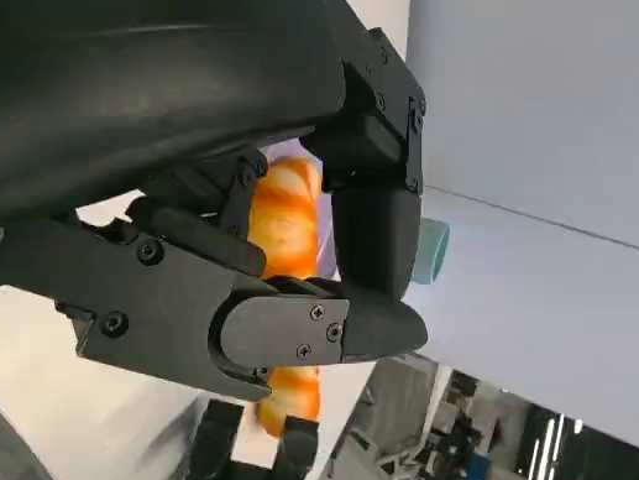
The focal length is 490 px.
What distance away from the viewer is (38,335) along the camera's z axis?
23.4 centimetres

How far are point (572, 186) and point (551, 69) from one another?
144 millimetres

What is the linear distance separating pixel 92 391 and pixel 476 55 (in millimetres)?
506

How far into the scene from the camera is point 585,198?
56.8 centimetres

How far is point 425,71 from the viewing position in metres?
0.597

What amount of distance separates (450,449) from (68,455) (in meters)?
2.266

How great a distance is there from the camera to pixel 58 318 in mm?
241

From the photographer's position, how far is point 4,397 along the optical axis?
0.227 m

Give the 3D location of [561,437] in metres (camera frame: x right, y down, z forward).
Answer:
(1.936, 1.586, 3.754)

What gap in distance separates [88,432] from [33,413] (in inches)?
1.85

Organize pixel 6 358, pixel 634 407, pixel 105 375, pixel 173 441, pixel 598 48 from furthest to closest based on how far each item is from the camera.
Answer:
1. pixel 634 407
2. pixel 598 48
3. pixel 173 441
4. pixel 105 375
5. pixel 6 358

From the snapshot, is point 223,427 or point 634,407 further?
point 634,407

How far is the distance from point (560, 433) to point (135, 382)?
4267 millimetres

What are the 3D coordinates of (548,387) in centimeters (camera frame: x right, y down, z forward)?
(37.8, 24.6, 78.0)

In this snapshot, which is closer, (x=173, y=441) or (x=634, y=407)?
(x=173, y=441)

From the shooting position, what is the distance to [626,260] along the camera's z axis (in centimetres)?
58.0

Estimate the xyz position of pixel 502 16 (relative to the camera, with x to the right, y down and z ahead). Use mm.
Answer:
(197, -242, 509)

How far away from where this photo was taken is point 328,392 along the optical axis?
0.678 metres

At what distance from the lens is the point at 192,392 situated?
374 mm

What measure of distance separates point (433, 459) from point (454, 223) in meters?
1.870

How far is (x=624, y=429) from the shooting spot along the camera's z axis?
0.738 m

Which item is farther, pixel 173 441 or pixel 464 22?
pixel 464 22

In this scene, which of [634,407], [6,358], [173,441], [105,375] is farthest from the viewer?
[634,407]
